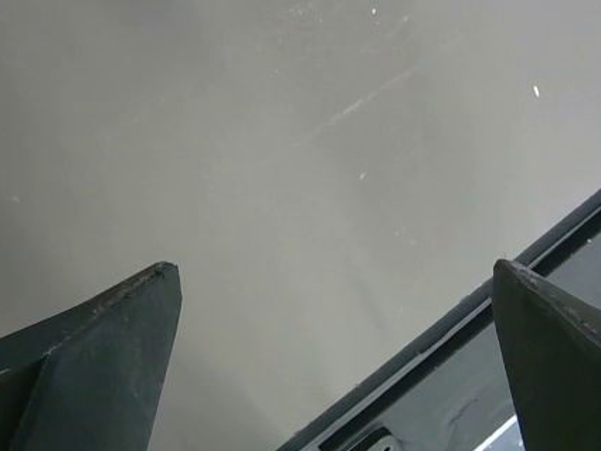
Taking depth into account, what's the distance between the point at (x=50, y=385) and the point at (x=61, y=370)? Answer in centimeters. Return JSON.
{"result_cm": 0.4}
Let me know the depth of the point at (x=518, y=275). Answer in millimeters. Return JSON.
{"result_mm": 127}
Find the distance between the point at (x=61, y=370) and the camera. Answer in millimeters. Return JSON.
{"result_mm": 90}
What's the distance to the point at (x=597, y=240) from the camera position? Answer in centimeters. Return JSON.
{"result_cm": 45.9}
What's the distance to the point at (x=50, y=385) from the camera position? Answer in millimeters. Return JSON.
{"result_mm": 86}
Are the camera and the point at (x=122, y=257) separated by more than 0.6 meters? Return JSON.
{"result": false}
